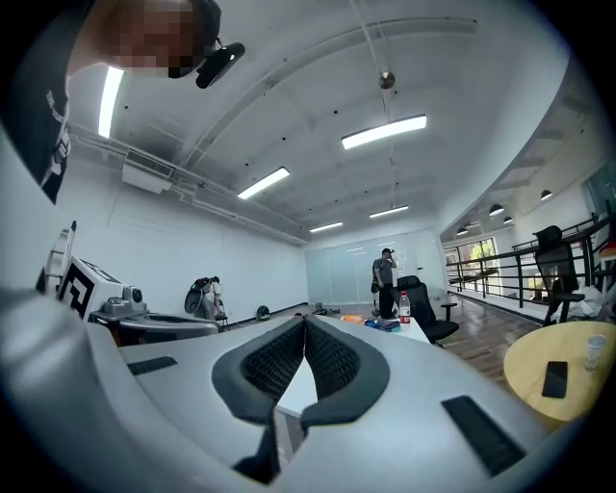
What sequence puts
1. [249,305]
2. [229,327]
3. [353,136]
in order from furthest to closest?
[249,305], [229,327], [353,136]

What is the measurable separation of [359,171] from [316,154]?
1383mm

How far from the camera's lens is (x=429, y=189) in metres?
3.949

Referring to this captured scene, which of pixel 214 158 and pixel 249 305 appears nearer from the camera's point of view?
pixel 214 158

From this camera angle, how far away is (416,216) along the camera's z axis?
14.859 ft

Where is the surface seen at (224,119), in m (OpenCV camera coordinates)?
(-1.306, -1.993, 1.743)

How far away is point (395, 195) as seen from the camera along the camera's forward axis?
4.399m

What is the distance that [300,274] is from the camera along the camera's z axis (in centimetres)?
620.5

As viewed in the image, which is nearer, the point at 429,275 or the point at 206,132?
the point at 206,132

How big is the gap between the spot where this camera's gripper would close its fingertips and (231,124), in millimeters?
2789

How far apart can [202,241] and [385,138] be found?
4.788 m

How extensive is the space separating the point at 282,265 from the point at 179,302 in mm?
3558

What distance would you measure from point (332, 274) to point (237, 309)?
146.03 inches

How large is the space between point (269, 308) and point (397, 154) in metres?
5.712

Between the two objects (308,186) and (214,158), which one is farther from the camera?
(308,186)

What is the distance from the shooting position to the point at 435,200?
12.445ft

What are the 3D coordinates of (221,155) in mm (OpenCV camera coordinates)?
(-1808, -1892, 2606)

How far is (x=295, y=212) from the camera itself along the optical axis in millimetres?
5733

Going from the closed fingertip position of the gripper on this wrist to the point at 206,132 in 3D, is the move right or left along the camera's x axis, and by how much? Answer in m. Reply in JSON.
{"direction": "left", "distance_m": 1.550}

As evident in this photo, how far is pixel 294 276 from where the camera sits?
5805 mm

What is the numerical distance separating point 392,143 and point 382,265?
2.747 meters

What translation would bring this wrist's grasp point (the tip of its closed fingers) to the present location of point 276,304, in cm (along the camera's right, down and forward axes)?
(-98.2, 207.5, 460.3)

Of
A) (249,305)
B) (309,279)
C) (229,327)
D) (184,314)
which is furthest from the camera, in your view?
(309,279)

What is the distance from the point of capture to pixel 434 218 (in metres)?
4.161

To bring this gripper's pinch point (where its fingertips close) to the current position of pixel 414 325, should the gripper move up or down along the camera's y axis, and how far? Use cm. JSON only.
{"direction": "down", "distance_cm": 47.0}

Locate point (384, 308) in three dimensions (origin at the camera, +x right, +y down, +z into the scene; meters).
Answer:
(1.794, 1.494, 2.892)

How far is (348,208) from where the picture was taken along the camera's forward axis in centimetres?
520.6
